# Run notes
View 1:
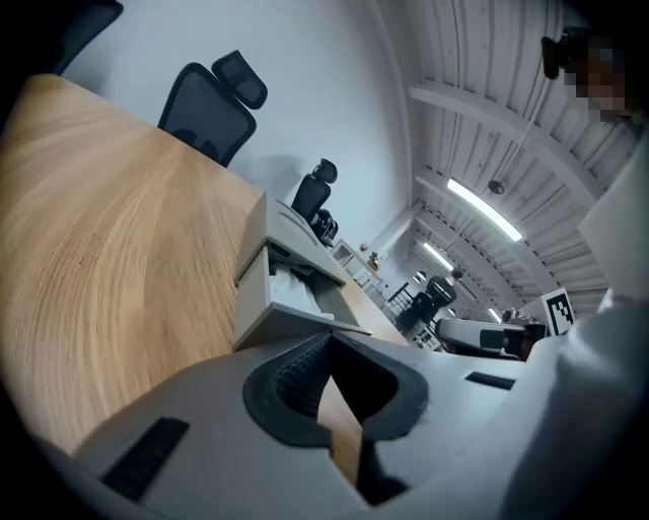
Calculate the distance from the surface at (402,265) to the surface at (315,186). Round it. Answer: Estimated: 15 feet.
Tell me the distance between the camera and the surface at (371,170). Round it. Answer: 7 feet, roughly.
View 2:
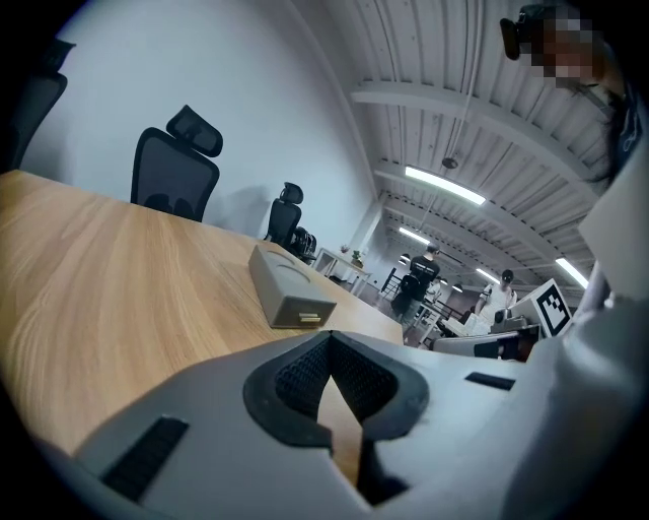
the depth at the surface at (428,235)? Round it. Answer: The depth is 15 feet.
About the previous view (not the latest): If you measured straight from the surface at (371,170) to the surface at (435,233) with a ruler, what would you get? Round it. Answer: Around 9 feet.
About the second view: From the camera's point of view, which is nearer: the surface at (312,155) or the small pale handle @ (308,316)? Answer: The small pale handle @ (308,316) is the nearer one.
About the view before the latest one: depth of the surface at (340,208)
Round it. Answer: 7 feet or so.
